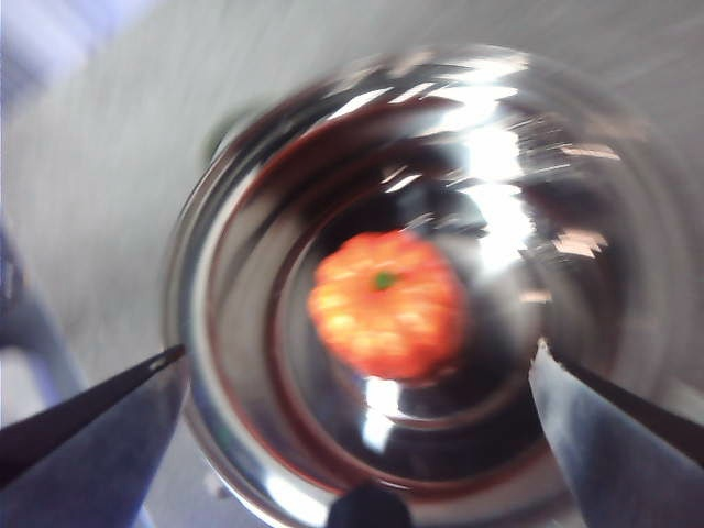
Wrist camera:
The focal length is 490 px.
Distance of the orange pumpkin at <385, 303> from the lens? 241 mm
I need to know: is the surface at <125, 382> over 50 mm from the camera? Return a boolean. true
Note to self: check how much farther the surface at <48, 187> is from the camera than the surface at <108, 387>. 434 mm
